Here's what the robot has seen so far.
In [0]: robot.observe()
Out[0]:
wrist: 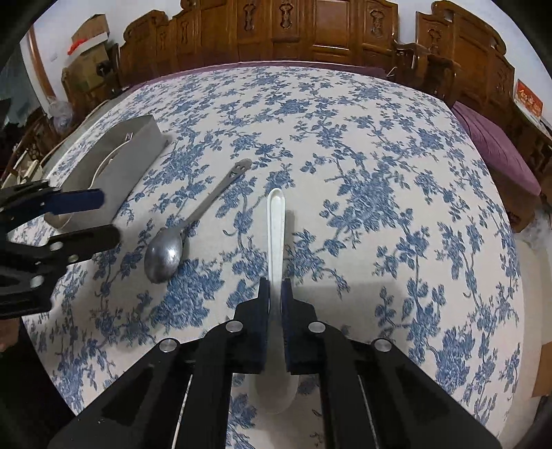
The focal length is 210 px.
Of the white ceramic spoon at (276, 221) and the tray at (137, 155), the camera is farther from the tray.
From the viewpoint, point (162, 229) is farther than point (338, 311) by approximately 5.1 cm.
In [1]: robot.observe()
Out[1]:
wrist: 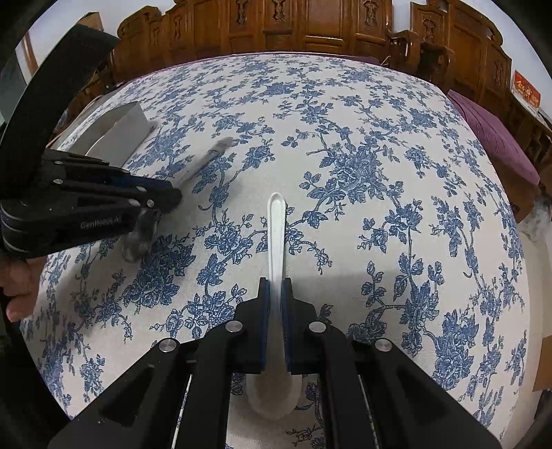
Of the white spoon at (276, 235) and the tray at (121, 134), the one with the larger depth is the tray.
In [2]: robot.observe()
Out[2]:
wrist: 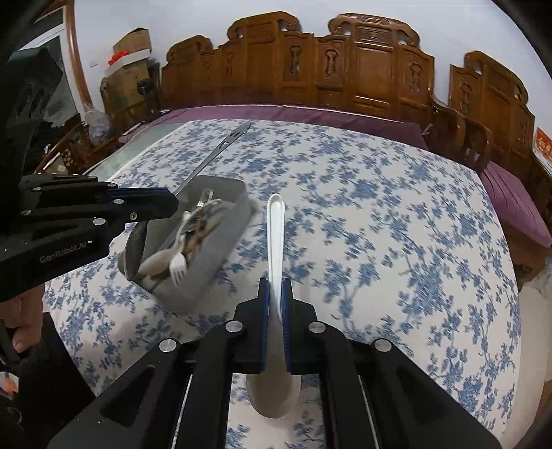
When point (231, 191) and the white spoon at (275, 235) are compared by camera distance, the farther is point (231, 191).
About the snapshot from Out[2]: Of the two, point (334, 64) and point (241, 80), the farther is point (241, 80).
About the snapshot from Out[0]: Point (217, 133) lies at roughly 27.2 cm from the camera.
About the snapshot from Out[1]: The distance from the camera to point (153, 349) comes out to 6.0 cm.
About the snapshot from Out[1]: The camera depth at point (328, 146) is 19.8 cm.
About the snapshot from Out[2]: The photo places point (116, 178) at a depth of 51.4 cm.
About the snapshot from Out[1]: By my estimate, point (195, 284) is 13.8 cm from the camera.
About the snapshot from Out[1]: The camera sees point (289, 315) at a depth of 8.8 cm.
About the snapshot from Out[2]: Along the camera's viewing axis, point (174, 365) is 5.7 cm out.
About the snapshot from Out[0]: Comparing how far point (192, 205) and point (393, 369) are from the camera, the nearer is point (393, 369).
